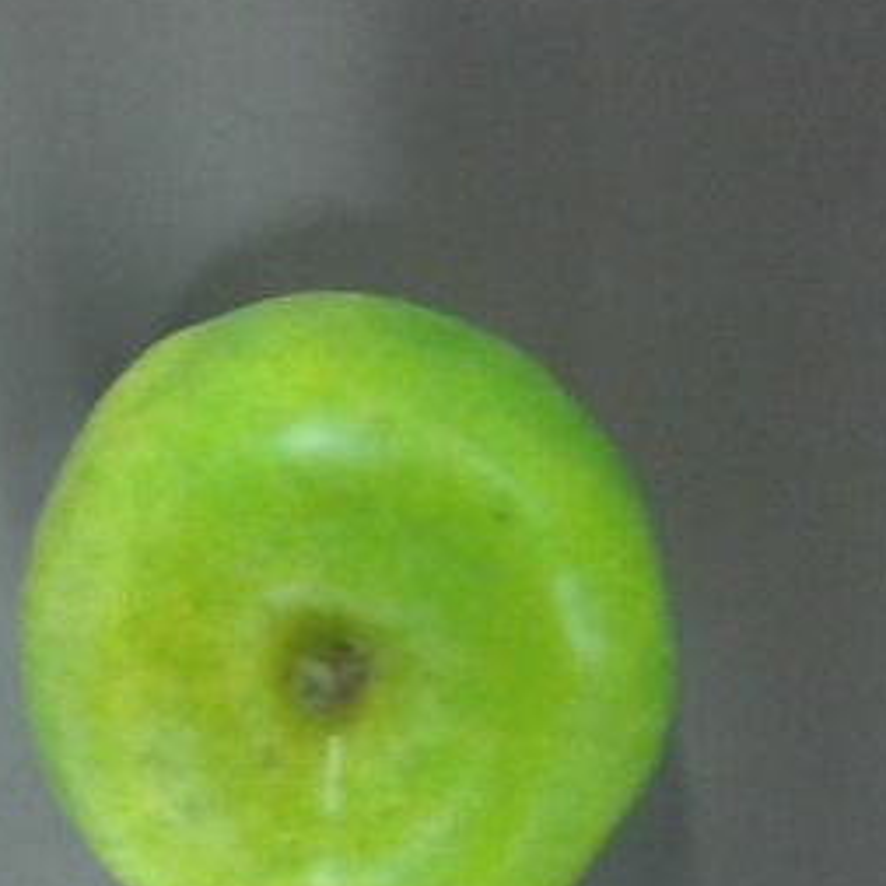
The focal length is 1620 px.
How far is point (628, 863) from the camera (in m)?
0.22
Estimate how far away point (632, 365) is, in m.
0.21
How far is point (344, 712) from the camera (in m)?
0.18
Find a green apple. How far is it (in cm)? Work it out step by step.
Pixel: (348, 635)
Edges: (22, 635), (667, 635)
Apparent size = 667 − 22 = 645 px
Real size ≈ 7.6 cm
Distance = focal length × real size / apparent size = 1620 × 7.6 / 645 = 19.1 cm
